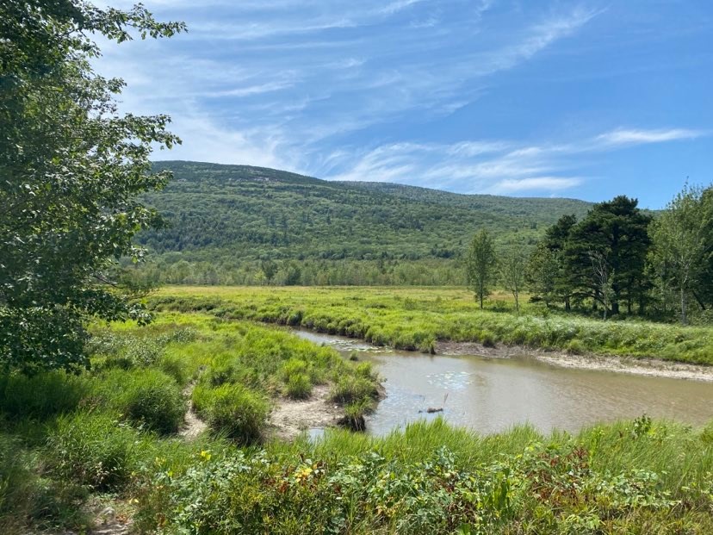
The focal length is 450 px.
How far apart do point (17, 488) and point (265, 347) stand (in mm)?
15763

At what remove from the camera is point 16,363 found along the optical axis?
614 centimetres

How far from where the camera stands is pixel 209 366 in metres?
15.4

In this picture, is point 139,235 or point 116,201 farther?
point 139,235

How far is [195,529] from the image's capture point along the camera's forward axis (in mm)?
4457

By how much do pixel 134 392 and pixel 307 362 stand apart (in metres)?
9.61

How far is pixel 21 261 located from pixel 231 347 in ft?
50.6

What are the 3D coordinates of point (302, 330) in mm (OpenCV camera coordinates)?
(-4907, 5732, 41406)

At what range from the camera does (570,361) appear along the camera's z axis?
27156mm

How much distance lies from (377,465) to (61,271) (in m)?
4.90

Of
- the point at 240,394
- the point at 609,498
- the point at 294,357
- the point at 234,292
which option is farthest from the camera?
the point at 234,292

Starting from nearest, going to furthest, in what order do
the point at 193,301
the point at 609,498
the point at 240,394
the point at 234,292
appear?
the point at 609,498 < the point at 240,394 < the point at 193,301 < the point at 234,292

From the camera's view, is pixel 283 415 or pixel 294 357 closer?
pixel 283 415

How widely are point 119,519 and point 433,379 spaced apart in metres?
18.0

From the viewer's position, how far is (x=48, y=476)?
579cm

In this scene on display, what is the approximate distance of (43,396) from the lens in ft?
26.8

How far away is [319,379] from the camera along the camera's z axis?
1747 centimetres

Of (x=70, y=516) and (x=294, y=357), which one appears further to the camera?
(x=294, y=357)

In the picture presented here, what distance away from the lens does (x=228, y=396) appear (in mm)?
11219

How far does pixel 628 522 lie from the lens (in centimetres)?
477

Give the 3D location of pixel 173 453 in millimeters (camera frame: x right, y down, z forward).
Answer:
(-2725, 2769, 6762)

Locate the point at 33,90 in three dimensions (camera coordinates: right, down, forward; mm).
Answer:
(-4812, -2627, 6758)

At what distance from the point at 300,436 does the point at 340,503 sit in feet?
11.3
